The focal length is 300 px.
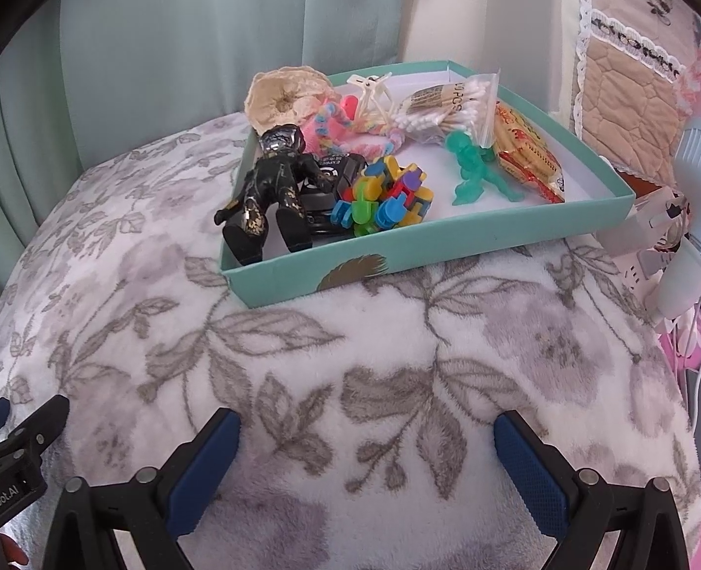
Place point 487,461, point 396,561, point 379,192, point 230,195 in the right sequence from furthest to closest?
point 230,195 → point 379,192 → point 487,461 → point 396,561

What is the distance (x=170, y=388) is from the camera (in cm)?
11.2

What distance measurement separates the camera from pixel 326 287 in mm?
139

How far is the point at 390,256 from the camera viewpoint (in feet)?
0.420

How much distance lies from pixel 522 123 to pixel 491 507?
0.215 metres

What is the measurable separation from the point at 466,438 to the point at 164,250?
0.205m

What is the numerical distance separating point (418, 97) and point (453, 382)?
0.642ft

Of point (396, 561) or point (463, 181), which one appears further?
point (463, 181)

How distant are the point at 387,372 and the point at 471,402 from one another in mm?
35

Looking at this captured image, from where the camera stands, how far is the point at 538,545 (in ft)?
0.202

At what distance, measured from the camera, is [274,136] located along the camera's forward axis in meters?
0.154

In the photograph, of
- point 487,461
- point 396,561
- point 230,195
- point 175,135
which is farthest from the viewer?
point 175,135

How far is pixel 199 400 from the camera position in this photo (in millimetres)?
109

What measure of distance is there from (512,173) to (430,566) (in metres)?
0.190

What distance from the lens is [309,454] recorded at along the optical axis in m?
0.094

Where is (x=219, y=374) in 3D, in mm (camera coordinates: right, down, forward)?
(-57, 37, 117)

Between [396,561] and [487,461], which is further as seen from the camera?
[487,461]

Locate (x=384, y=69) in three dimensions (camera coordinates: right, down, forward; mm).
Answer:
(36, -261, 294)

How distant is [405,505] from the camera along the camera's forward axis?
8.0 centimetres

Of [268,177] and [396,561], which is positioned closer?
[396,561]

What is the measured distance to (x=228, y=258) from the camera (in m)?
0.130

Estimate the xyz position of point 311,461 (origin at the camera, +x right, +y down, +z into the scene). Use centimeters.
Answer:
(-1.4, 6.1, 9.2)

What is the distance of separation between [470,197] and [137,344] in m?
0.197
